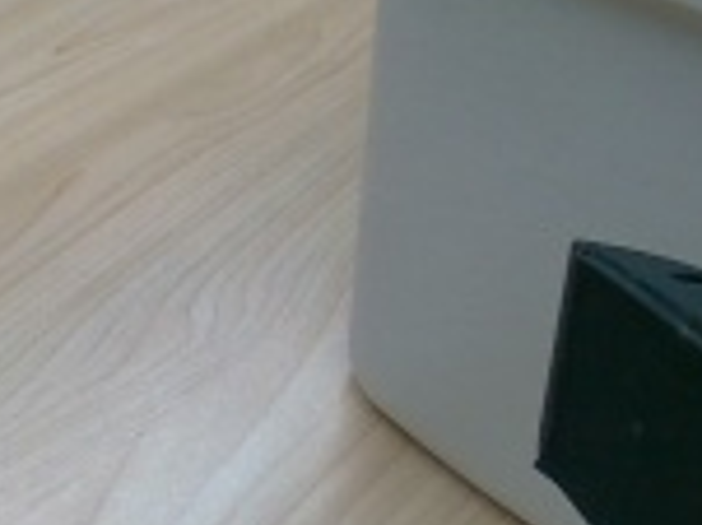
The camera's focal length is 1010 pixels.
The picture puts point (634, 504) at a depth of 8.6 centimeters.
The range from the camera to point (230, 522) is 24.9 centimeters.
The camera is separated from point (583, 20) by 16.4 centimeters.
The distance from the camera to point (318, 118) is 36.4 centimeters.
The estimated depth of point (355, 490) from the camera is 26.1 centimeters.
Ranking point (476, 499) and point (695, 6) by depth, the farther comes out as point (476, 499).
